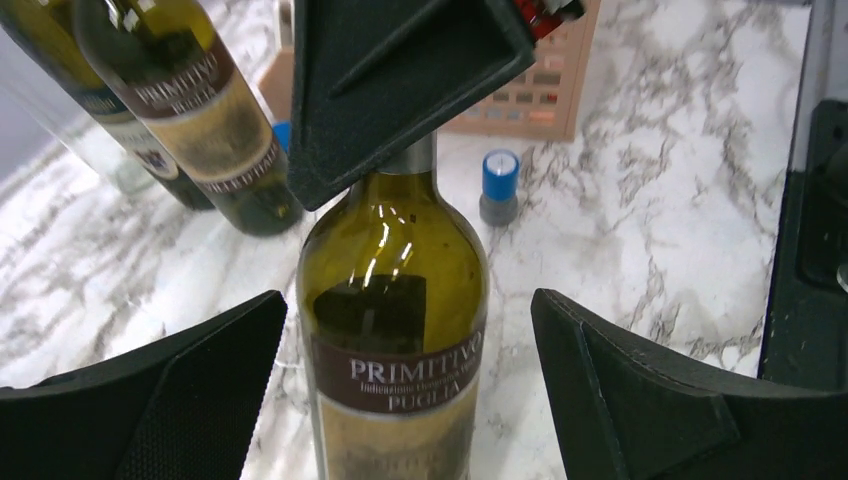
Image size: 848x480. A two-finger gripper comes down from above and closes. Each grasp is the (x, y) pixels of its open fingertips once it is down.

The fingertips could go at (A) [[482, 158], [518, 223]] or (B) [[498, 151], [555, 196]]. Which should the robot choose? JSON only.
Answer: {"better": "A", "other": "slips"}

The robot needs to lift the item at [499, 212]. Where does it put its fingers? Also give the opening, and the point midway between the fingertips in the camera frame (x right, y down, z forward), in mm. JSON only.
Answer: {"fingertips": [[469, 189], [531, 189]], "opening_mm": 49, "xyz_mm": [58, -45, 349]}

